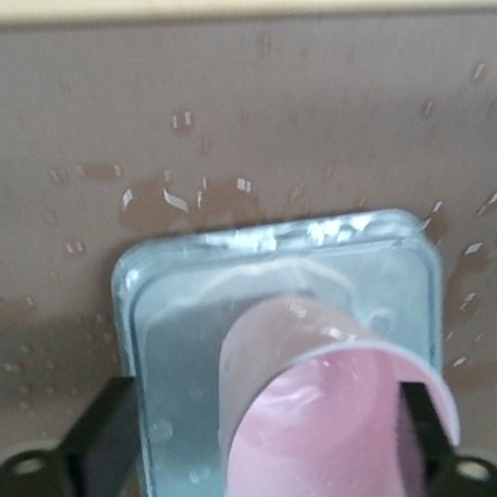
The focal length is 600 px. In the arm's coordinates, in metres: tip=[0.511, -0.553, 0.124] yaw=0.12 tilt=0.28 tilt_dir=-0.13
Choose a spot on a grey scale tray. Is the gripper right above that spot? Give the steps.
Grey scale tray: at (270, 287)
Spot straight below the gripper: (249, 384)
Gap right in the image ≈ 0.021 m
Gap up in the image ≈ 0.012 m
Image right, in the arm's axes = (cos(yaw), sin(yaw)) = (cos(0.12), sin(0.12)) = (0.993, 0.120)
Image up, in the arm's axes = (-sin(yaw), cos(yaw)) = (-0.120, 0.993)
Move = gap right × image right + gap up × image up = 0.021 × (0.993, 0.120) + 0.012 × (-0.120, 0.993) = (0.019, 0.014) m
Goal = tip + move = (0.511, -0.553) + (0.019, 0.014) = (0.530, -0.539) m
Length of the move = √(0.019² + 0.014²) = 0.024 m
Lined up (within 0.02 m)? 0.024 ≥ 0.02, so no
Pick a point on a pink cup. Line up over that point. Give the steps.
Pink cup: at (322, 443)
Spot straight below the gripper: (249, 384)
Gap right in the image ≈ 0.035 m
Gap up in the image ≈ -0.049 m
Image right, in the arm's axes = (cos(yaw), sin(yaw)) = (cos(0.12), sin(0.12)) = (0.993, 0.120)
Image up, in the arm's axes = (-sin(yaw), cos(yaw)) = (-0.120, 0.993)
Move = gap right × image right + gap up × image up = 0.035 × (0.993, 0.120) + (-0.049) × (-0.120, 0.993) = (0.041, -0.044) m
Goal = tip + move = (0.511, -0.553) + (0.041, -0.044) = (0.552, -0.597) m
Length of the move = √(0.041² + (-0.044)²) = 0.060 m
Lined up already (within 0.02 m)? 0.060 ≥ 0.02, so no
